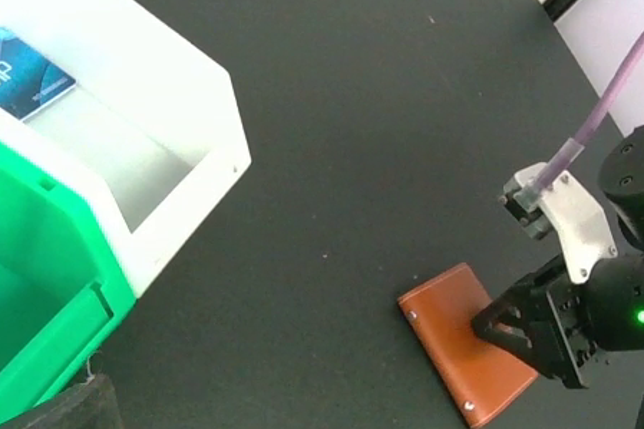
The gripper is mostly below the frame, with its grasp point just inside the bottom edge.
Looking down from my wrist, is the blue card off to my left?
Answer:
Yes.
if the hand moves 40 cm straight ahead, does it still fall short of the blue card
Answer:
No.
